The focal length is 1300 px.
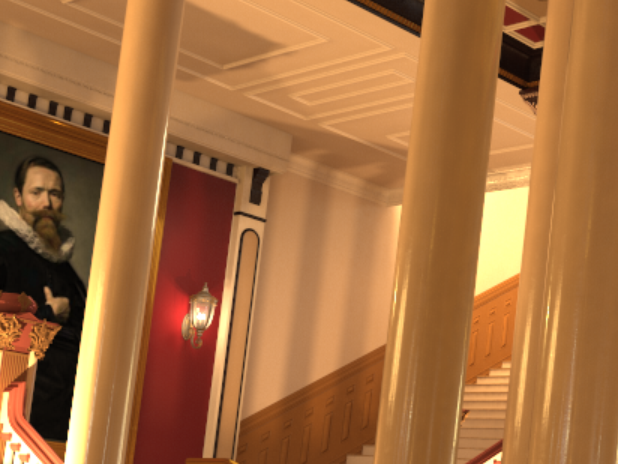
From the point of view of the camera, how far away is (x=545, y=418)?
4.70 meters

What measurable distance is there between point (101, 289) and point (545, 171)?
10.4 ft

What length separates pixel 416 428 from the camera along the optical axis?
524 centimetres

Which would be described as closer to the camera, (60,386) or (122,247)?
(122,247)

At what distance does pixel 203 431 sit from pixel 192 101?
140 inches

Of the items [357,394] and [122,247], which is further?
[357,394]

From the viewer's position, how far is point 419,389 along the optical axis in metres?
5.27

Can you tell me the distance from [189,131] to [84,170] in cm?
120

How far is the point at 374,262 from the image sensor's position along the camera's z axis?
16.8m

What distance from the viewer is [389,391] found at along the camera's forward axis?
5347 mm

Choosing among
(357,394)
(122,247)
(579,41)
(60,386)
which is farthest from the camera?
(357,394)

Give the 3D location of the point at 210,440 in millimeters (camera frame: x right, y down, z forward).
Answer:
(-1045, 2303, 14428)

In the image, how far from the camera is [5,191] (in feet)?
43.3

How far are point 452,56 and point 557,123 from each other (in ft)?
2.65

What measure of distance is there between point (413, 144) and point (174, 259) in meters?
9.08

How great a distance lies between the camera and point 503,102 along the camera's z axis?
1320 centimetres

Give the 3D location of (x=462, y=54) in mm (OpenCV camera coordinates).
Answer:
(642, -733, 5588)

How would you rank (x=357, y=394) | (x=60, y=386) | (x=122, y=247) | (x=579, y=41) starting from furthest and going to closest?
(x=357, y=394), (x=60, y=386), (x=122, y=247), (x=579, y=41)

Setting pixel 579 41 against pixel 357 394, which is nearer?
pixel 579 41

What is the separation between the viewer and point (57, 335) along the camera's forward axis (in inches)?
528

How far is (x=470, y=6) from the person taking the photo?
222 inches

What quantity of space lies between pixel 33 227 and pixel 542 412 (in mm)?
9365

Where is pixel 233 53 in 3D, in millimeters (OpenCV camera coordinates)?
(-710, -1659, 12937)
